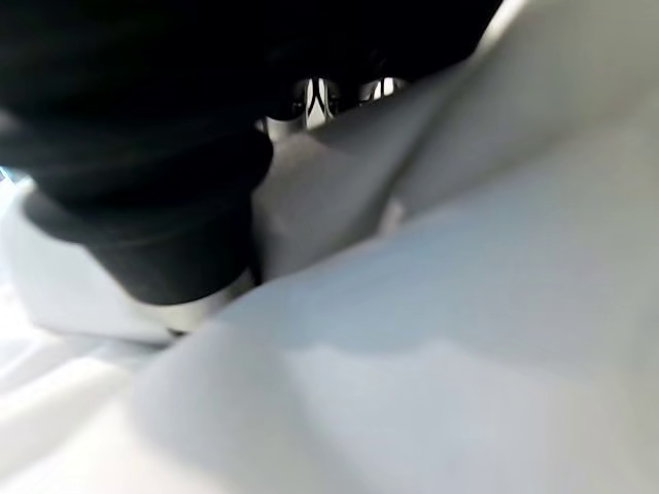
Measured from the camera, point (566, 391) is 73 millimeters away.
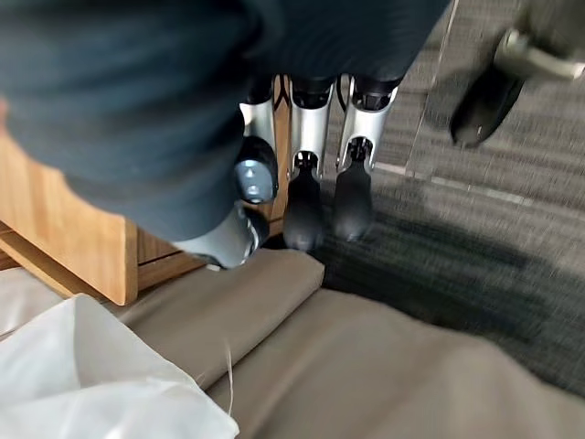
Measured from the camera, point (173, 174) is 52 millimeters away.
